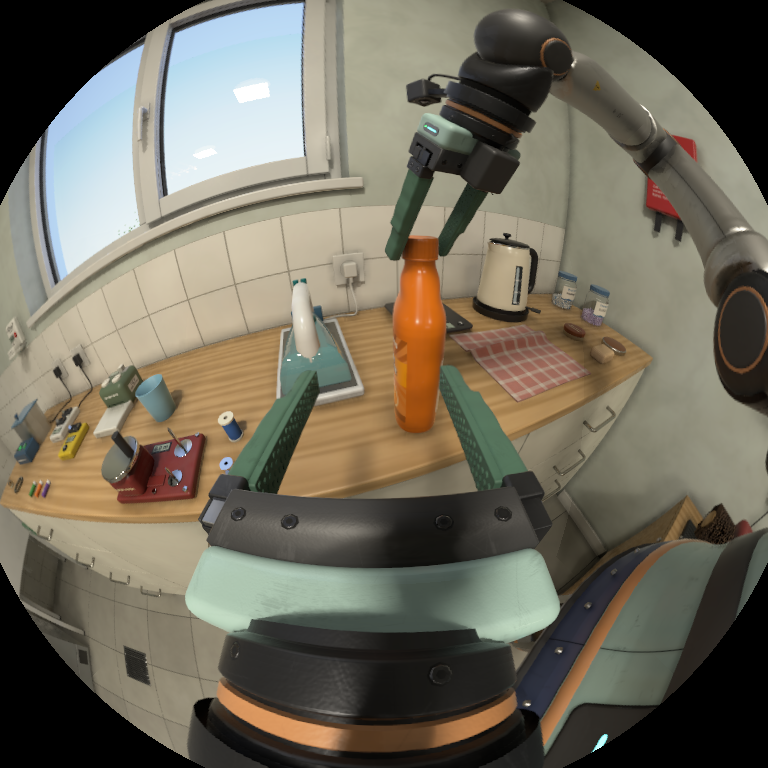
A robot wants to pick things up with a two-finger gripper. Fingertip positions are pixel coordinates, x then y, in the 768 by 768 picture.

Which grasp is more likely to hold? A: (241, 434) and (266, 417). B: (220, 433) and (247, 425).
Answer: B

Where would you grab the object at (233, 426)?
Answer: [[221, 439], [245, 423]]

